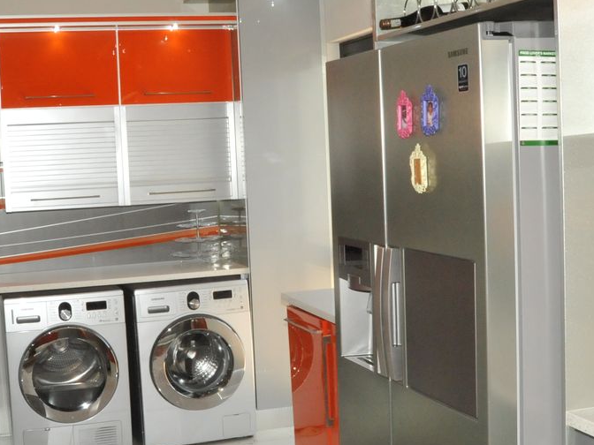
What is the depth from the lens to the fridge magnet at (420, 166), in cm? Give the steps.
Edge pixels: (419, 144), (422, 193)
Real size parallel to the image plane ≈ 12.7 cm
Size in the image = sqrt((422 - 419)^2 + (193 - 144)^2) = 49 px
Focal length ≈ 960 px
Depth = focal length * real size / size in the image = 960 * 12.7 / 49 = 248.8 cm
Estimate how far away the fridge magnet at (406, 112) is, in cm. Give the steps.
Edge pixels: (404, 90), (404, 139)
Real size parallel to the image plane ≈ 12.8 cm
Size in the image = 139 - 90 = 49 px
Depth = focal length * real size / size in the image = 960 * 12.8 / 49 = 250.8 cm
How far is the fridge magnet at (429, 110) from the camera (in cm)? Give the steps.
Edge pixels: (430, 85), (430, 135)
Real size parallel to the image plane ≈ 12.4 cm
Size in the image = 135 - 85 = 50 px
Depth = focal length * real size / size in the image = 960 * 12.4 / 50 = 238.1 cm
